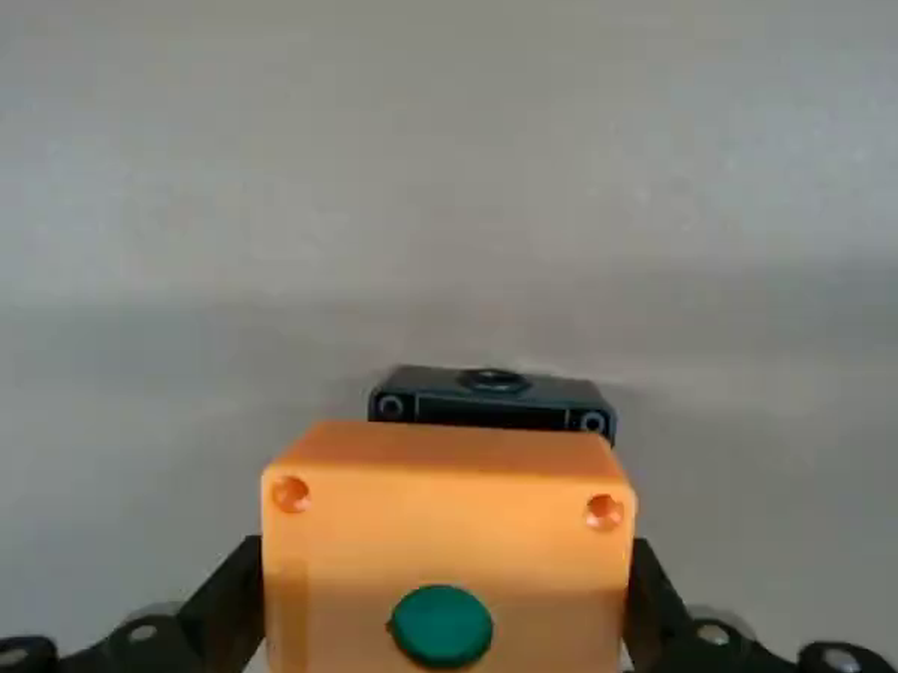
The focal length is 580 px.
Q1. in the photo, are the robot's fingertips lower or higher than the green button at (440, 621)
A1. higher

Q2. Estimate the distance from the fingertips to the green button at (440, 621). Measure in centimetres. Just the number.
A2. 3.9

